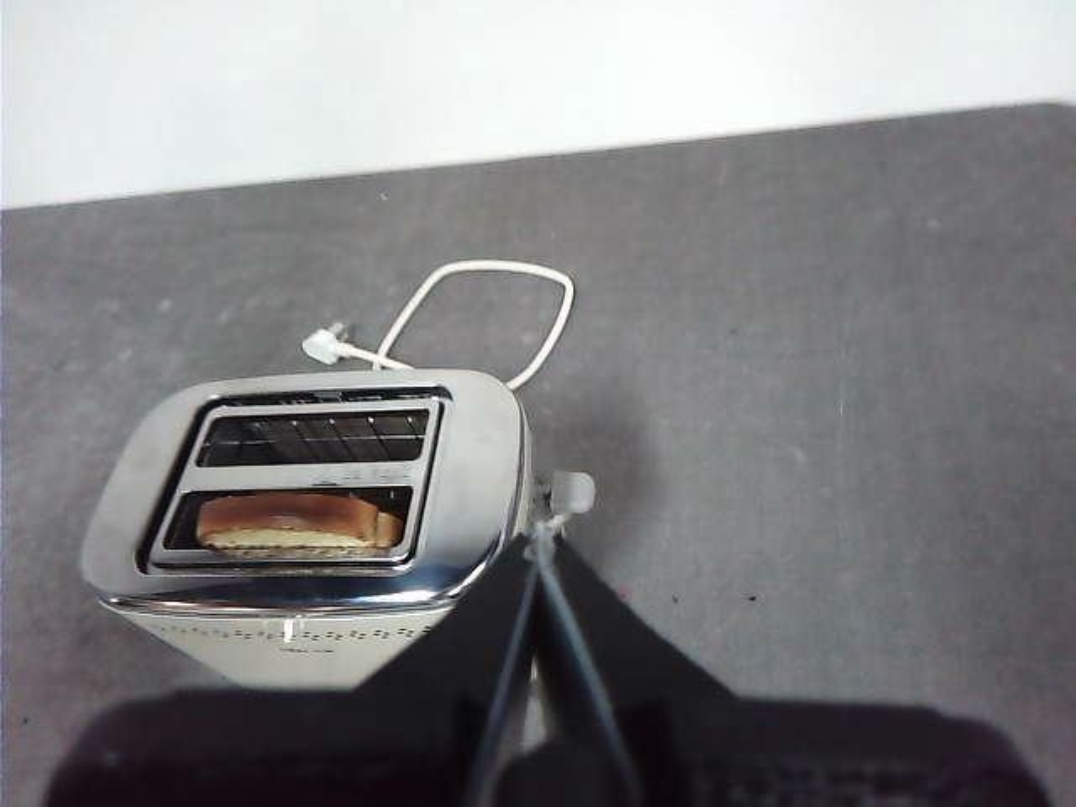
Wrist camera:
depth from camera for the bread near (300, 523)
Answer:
about 36.6 cm
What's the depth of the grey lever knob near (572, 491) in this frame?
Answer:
about 44.4 cm
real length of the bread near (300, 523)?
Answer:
about 9.9 cm
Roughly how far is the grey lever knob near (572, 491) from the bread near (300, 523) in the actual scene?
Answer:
about 15.5 cm
